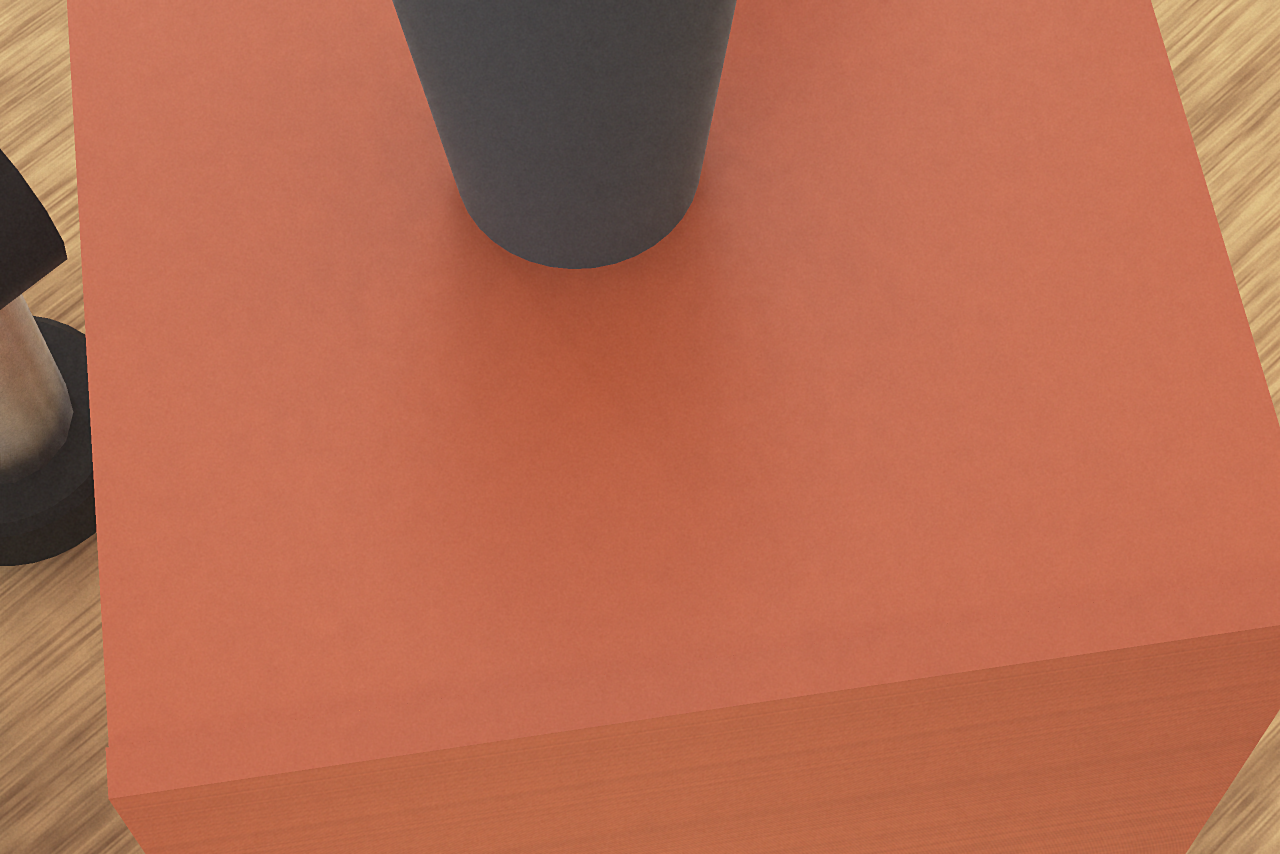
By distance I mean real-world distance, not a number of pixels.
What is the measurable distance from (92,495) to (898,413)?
21.04 inches

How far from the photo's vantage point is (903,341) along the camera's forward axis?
1.581ft

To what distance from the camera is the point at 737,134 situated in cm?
50.4

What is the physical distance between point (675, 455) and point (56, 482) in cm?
52.0

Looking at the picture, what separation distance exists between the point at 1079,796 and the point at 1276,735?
0.41m

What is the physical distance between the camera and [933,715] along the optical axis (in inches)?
18.49

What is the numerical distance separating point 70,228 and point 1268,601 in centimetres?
68.6

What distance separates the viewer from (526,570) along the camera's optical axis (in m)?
0.46

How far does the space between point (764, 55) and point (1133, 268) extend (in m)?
0.09

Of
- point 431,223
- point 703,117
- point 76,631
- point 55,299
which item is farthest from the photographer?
point 55,299

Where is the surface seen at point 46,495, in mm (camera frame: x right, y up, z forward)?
(-229, -26, 933)

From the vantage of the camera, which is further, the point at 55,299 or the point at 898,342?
the point at 55,299

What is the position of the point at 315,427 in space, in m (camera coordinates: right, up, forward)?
(-0.064, 0.000, 0.475)

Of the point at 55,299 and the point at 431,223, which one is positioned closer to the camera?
the point at 431,223

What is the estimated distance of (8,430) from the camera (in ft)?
2.97

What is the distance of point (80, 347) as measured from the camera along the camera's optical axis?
962mm

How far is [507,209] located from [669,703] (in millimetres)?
101

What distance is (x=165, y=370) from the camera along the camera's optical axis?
1.579ft

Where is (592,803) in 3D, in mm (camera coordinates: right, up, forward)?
(-10, -76, 486)

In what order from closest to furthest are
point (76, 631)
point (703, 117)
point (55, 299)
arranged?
point (703, 117) < point (76, 631) < point (55, 299)

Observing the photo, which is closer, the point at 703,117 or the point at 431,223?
the point at 703,117

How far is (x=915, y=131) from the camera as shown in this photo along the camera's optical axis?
1.654ft

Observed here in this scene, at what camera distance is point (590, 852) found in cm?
51.6
